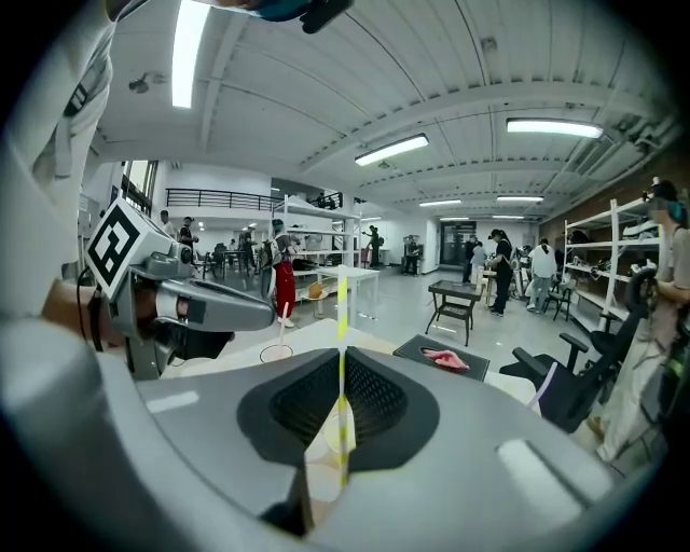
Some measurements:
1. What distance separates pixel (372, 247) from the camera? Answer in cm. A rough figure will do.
524
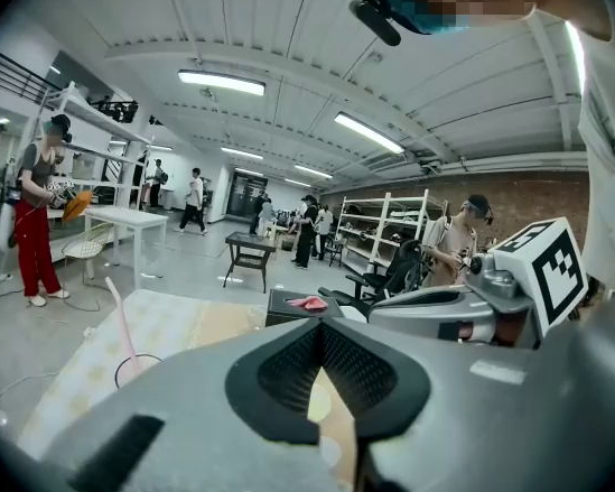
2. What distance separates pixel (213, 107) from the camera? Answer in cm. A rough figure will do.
263
